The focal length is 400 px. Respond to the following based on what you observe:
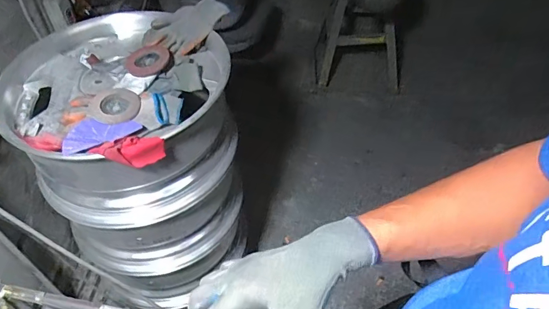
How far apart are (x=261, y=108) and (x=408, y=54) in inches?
31.68

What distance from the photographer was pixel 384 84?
1861mm

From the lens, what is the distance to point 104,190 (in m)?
0.772

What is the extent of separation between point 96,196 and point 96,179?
0.057 metres

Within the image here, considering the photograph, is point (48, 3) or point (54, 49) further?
point (48, 3)

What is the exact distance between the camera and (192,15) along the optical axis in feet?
2.921

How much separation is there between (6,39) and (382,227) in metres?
1.011

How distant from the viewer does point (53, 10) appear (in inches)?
40.72

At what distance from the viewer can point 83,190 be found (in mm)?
779

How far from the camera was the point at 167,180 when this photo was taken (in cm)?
81.1

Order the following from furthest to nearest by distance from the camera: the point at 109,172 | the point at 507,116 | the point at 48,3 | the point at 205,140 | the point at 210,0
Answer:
1. the point at 507,116
2. the point at 48,3
3. the point at 210,0
4. the point at 205,140
5. the point at 109,172

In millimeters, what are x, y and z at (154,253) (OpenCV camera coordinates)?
(-295, 241, 962)

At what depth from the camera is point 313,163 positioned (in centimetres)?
164.5

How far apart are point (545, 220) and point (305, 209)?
1.270m

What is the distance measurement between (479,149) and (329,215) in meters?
0.711

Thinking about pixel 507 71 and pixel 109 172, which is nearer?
pixel 109 172

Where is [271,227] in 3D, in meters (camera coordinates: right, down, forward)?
(-0.013, 0.271, 1.512)

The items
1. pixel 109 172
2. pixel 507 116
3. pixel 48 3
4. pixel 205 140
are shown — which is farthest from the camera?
pixel 507 116

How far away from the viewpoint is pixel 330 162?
1.653m

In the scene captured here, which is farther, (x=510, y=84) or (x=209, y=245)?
(x=510, y=84)

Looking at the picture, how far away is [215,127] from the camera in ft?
2.690

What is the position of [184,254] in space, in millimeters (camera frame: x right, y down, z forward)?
(-228, 250, 996)

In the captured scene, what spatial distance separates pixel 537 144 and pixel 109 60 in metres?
0.767
